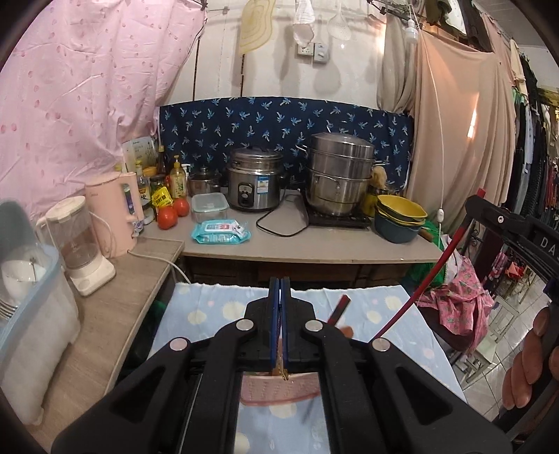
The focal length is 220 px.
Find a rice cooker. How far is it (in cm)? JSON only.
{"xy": [255, 169], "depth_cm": 85.3}
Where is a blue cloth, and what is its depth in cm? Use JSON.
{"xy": [202, 131], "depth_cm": 102.5}
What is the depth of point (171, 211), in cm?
76.6
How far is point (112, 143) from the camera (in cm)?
66.3
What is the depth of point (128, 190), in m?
0.535
